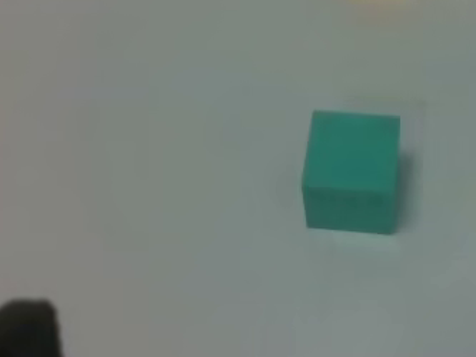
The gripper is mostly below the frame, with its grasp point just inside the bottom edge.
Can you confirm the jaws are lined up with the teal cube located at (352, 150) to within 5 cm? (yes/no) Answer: no
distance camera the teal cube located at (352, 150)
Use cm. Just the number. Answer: 37.5
